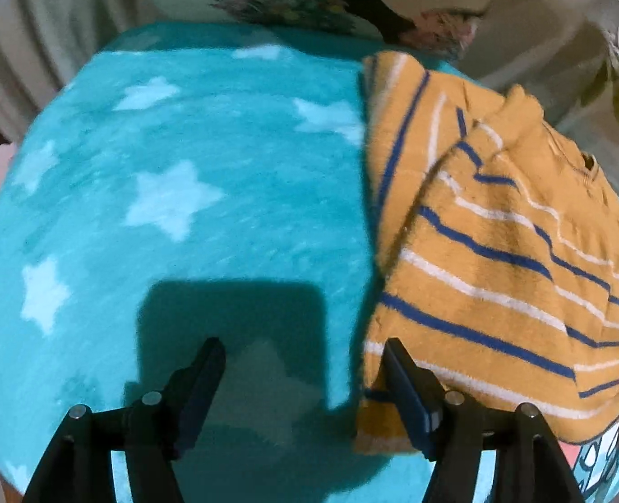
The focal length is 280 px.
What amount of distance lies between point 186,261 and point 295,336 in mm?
64

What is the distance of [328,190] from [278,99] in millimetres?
78

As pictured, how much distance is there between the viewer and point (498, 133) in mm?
128

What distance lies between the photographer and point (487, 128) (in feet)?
0.424

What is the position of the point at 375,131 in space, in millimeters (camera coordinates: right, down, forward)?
(36, -66, 139)

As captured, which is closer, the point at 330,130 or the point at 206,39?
the point at 330,130

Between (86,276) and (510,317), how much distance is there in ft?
0.705

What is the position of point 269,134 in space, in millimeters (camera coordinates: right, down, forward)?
(-24, -70, 154)

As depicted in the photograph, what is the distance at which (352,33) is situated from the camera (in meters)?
0.188

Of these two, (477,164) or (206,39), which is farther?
(206,39)

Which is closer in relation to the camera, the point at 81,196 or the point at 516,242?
the point at 516,242

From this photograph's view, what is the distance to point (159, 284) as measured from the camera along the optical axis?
0.396ft

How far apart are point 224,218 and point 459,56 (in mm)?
286

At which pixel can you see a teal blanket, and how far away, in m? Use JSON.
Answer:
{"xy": [180, 219], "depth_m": 0.132}

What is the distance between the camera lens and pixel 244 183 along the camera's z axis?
14.2 cm

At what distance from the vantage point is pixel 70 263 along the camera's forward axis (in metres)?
0.118

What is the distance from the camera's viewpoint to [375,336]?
0.108 metres

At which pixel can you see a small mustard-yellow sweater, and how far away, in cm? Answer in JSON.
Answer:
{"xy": [500, 255], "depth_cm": 11.1}

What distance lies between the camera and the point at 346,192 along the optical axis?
0.478 ft
